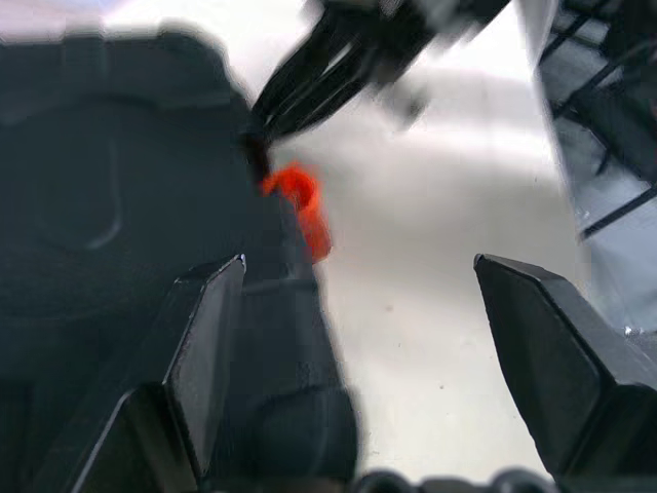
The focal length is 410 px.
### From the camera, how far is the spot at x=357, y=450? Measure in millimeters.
105 millimeters

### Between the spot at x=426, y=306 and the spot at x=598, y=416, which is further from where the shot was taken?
the spot at x=426, y=306

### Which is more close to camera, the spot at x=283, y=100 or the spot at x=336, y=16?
the spot at x=336, y=16

